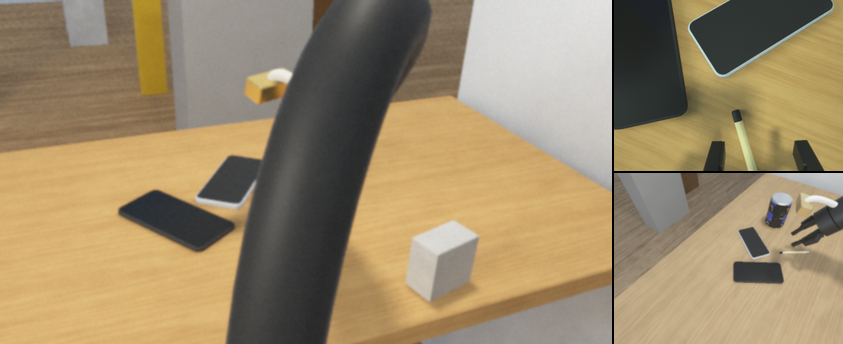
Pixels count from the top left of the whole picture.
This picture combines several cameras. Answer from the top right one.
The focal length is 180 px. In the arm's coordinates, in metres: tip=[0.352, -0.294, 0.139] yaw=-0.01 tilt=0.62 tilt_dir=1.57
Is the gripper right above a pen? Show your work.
Pen: at (745, 145)
Going straight down, the gripper lands at: (754, 136)
Offset right in the image ≈ -0.008 m
Offset up in the image ≈ -0.007 m
Image right, in the arm's axes = (cos(yaw), sin(yaw)) = (cos(-0.01), sin(-0.01)) = (1.000, -0.010)
Image up, in the arm's axes = (-sin(yaw), cos(yaw)) = (0.010, 1.000)
Move = offset right × image right + offset up × image up = -0.008 × (1.000, -0.010) + (-0.007) × (0.010, 1.000) = (-0.008, -0.007) m
New position = tip + move = (0.352, -0.294) + (-0.008, -0.007) = (0.344, -0.301) m
Length of the move = √((-0.008)² + (-0.007)²) = 0.011 m
Lined up (within 0.02 m)? 0.011 < 0.02, so yes
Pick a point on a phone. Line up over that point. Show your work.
Phone: at (757, 22)
Going straight down, the gripper lands at: (754, 136)
Offset right in the image ≈ 0.005 m
Offset up in the image ≈ 0.109 m
Image right, in the arm's axes = (cos(yaw), sin(yaw)) = (cos(-0.01), sin(-0.01)) = (1.000, -0.010)
Image up, in the arm's axes = (-sin(yaw), cos(yaw)) = (0.010, 1.000)
Move = offset right × image right + offset up × image up = 0.005 × (1.000, -0.010) + 0.109 × (0.010, 1.000) = (0.006, 0.109) m
New position = tip + move = (0.352, -0.294) + (0.006, 0.109) = (0.358, -0.185) m
Length of the move = √(0.006² + 0.109²) = 0.109 m
Lined up to begin with (within 0.02 m)? 0.109 ≥ 0.02, so no
